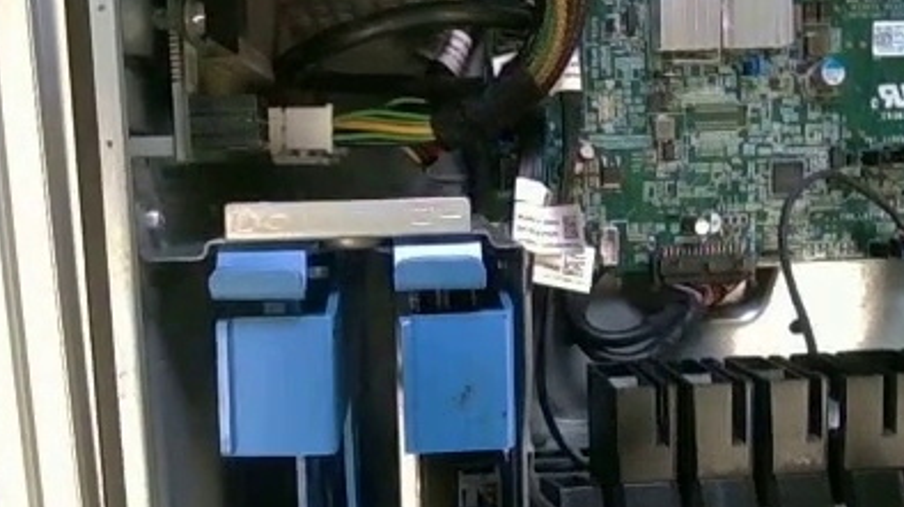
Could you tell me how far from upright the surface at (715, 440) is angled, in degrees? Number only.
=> 81
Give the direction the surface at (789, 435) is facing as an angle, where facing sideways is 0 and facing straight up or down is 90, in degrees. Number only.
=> 83
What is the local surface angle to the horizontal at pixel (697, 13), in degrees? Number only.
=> 2
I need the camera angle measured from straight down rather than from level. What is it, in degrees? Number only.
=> 6
